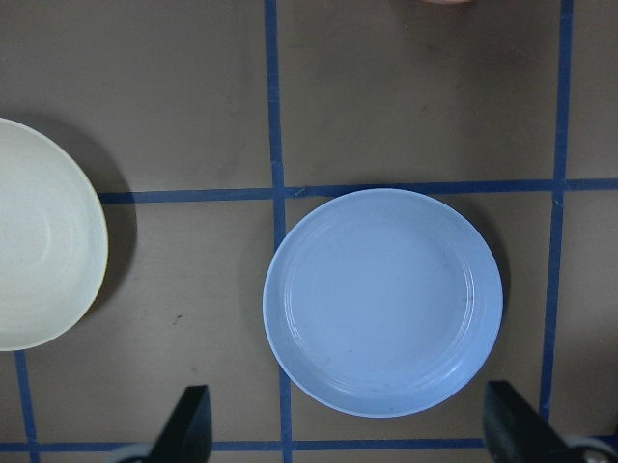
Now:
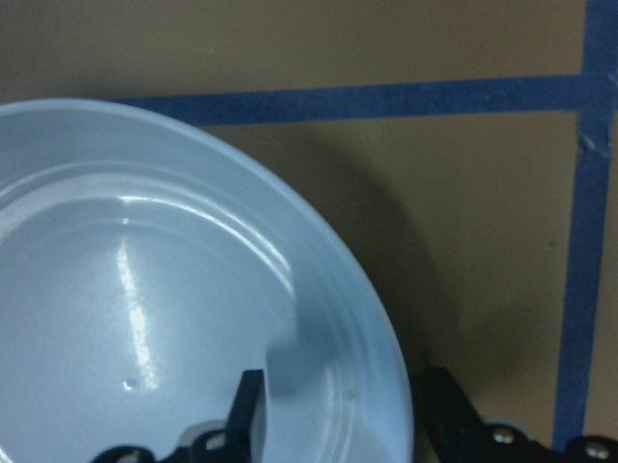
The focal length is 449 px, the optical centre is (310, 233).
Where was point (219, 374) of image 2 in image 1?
[417, 292]
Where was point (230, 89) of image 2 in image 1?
[428, 181]
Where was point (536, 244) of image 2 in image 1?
[538, 237]
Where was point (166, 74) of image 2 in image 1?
[404, 175]
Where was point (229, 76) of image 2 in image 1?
[428, 176]
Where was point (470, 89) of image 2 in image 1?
[515, 183]
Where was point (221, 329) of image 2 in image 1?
[420, 273]
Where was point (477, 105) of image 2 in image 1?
[517, 188]
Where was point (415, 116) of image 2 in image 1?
[496, 192]
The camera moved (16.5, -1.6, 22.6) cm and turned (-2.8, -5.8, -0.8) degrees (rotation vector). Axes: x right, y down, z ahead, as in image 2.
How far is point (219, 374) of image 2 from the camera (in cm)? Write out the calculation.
Match in image 1: (417, 292)
Lens distortion: small
Without the rotation = (417, 292) rotated by (2.8, 5.8, 0.8) degrees = (465, 273)
Parallax in x = 465 - 219 = 246 px
Pixels from centre = 465 - 310 = 155 px
Depth = (focal length · move right - pixels from centre · move ahead) / parallax = (449 · 16.5 - 155 · 22.6) / 246 = (7408.5 - 3503) / 246 = 3905.5 / 246 = 15.9 cm
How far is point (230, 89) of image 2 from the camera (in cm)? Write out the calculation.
Match in image 1: (428, 181)
Lens distortion: small
Without the rotation = (428, 181) rotated by (2.8, 5.8, 0.8) degrees = (480, 159)
Parallax in x = 480 - 230 = 250 px
Pixels from centre = 480 - 310 = 170 px
Depth = (focal length · move right - pixels from centre · move ahead) / parallax = (449 · 16.5 - 170 · 22.6) / 250 = (7408.5 - 3842) / 250 = 3566.5 / 250 = 14.3 cm
